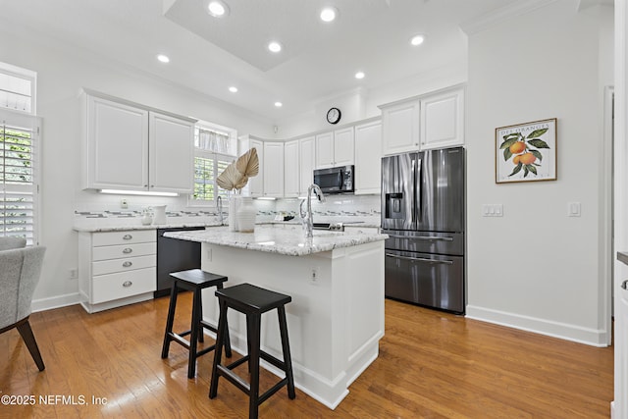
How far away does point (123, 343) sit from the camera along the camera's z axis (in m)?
2.22

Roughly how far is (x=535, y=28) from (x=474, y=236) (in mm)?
2005

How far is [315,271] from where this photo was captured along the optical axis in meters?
1.60

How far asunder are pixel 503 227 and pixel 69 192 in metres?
4.76

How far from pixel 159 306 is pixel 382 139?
3383 millimetres

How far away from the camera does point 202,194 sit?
4.58 meters

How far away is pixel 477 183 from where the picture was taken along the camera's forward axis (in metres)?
2.80

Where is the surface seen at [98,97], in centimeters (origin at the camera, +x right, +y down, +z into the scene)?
(-250, -130, 317)

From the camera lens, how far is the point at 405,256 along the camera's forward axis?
126 inches

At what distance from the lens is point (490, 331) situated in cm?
249

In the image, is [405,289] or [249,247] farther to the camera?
[405,289]

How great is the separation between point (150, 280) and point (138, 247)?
421 mm

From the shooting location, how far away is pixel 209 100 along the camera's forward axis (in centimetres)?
469

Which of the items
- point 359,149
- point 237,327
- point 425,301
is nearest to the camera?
point 237,327

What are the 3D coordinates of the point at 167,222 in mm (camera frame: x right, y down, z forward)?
(-2154, 187, 4012)

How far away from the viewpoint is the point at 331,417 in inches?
55.9

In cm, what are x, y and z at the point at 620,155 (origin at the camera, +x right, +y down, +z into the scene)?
(128, -23, 114)

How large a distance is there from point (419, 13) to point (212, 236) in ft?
9.41

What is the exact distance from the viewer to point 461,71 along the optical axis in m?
3.57

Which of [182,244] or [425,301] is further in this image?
[182,244]

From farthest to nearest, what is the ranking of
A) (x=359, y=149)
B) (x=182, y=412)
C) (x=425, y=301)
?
1. (x=359, y=149)
2. (x=425, y=301)
3. (x=182, y=412)

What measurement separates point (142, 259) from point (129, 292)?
0.39m

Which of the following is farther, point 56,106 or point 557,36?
point 56,106
